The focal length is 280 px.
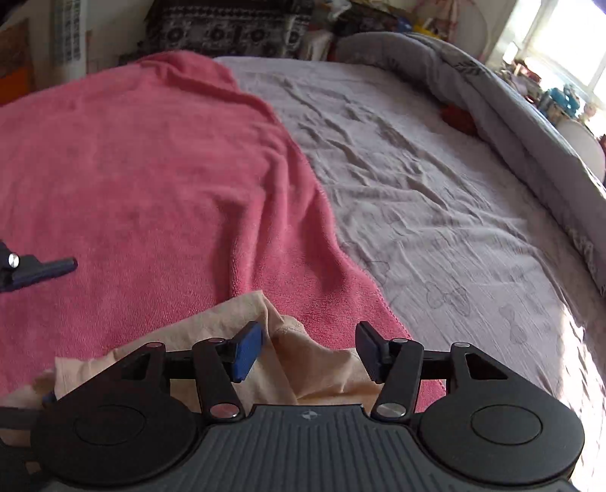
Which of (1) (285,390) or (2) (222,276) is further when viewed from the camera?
(2) (222,276)

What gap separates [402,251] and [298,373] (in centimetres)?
17.0

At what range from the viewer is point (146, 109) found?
0.289 meters

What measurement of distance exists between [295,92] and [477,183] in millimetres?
353

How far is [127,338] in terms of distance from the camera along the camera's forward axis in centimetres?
14.9

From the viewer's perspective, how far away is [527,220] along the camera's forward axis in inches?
16.51

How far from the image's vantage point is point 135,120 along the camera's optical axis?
0.270m

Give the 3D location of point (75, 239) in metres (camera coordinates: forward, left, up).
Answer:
(0.169, 0.187, 0.017)

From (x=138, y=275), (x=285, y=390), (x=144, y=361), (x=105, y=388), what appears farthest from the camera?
(x=138, y=275)

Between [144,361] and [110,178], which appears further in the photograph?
[110,178]

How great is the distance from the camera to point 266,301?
0.156 m

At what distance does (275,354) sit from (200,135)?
0.257m

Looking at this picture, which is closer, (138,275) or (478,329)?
(138,275)

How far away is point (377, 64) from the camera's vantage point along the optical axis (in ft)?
2.216

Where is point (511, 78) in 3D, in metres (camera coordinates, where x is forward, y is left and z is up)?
(1.458, -1.603, 1.447)

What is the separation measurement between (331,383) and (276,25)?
60.74 inches

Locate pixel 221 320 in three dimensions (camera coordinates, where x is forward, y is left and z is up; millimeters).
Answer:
(145, 47, -32)

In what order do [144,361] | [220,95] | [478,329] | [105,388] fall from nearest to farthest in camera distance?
[105,388], [144,361], [478,329], [220,95]

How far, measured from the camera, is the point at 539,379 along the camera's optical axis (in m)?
0.229

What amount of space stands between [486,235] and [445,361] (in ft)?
1.087

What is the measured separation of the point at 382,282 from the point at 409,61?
0.702 metres

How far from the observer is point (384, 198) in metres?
0.312

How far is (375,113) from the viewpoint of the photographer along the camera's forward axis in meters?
0.439
